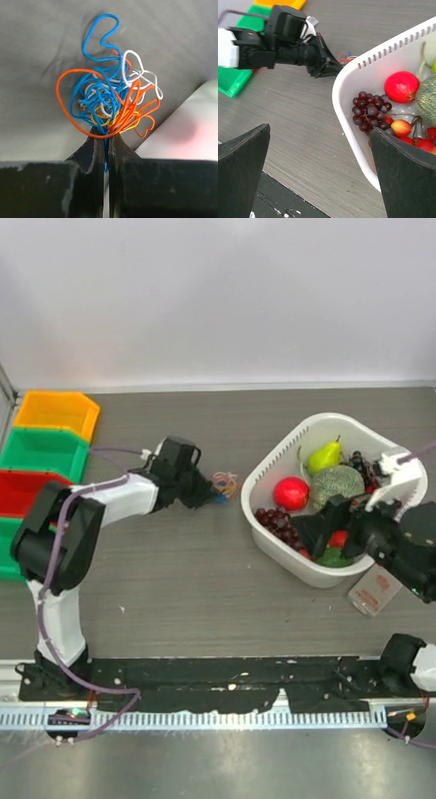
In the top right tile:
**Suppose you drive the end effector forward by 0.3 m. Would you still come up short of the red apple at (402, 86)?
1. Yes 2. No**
2

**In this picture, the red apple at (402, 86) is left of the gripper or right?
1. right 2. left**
1

